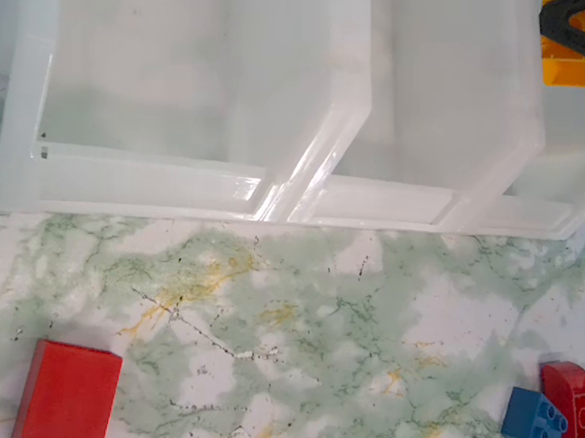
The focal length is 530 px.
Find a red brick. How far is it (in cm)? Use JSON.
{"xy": [66, 401], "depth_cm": 20.3}
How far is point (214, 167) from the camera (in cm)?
21.2
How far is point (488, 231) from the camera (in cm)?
31.4
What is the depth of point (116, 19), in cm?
24.2
